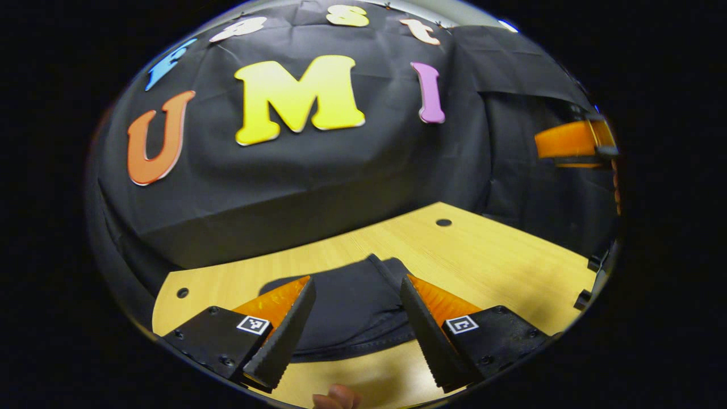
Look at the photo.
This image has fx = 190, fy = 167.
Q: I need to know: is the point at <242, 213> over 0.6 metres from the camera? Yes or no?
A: No
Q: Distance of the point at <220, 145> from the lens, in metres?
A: 0.308 metres
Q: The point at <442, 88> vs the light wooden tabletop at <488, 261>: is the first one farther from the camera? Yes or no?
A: Yes
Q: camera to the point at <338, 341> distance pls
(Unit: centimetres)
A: 20.2 centimetres
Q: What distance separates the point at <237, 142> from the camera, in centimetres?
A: 32.7 centimetres
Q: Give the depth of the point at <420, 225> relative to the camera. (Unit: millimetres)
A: 532 millimetres
